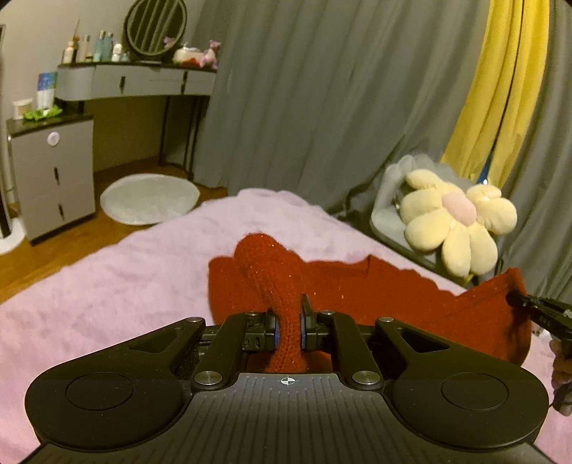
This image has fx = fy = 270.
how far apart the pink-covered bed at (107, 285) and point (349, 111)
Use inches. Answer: My estimate is 46.1 inches.
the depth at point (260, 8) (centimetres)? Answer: About 106.9 centimetres.
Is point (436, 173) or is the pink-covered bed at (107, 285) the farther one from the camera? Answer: Point (436, 173) is farther.
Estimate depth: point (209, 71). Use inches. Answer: Around 51.5 inches.
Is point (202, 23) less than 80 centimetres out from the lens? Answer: No
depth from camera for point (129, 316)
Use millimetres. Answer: Depth: 277 millimetres.
